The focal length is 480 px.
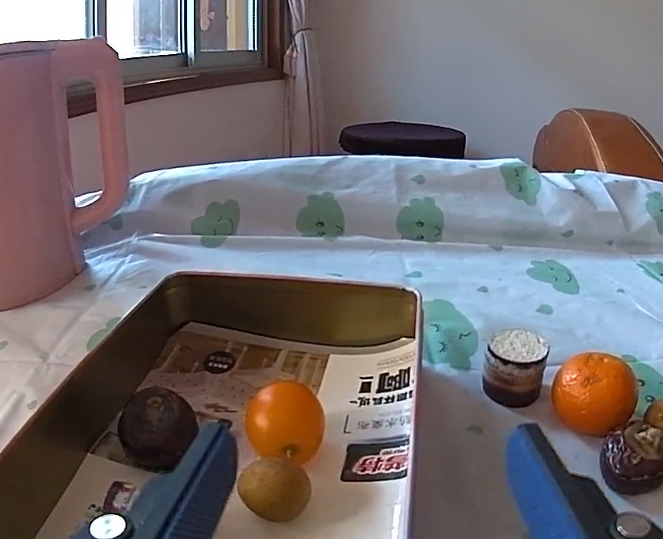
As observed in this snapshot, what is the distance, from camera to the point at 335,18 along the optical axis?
94.00 inches

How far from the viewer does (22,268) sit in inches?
13.05

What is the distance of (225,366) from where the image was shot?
0.26 metres

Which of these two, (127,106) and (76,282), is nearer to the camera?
(76,282)

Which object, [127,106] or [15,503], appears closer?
[15,503]

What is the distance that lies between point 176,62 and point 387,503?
184.1 centimetres

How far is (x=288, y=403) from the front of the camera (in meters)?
0.19

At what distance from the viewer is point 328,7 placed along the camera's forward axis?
237.4cm

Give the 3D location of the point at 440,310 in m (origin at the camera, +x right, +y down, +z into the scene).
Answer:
(0.073, 0.027, 0.311)

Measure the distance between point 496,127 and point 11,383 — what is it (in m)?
2.54

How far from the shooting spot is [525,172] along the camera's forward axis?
46.8 centimetres

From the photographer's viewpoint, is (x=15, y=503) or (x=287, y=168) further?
(x=287, y=168)

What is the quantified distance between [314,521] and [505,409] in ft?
0.39

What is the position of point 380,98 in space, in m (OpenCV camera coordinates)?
(0.258, -0.952, 2.500)

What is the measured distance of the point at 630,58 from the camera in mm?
1967

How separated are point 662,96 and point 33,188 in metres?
2.74

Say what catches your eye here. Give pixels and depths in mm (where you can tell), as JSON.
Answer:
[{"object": "dark round fruit", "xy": [158, 428], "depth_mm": 187}, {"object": "tan fruit", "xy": [273, 489], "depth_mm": 161}, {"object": "pink tin", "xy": [413, 322]}, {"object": "pink kettle", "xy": [11, 182], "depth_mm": 313}]

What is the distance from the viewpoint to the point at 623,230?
0.43m
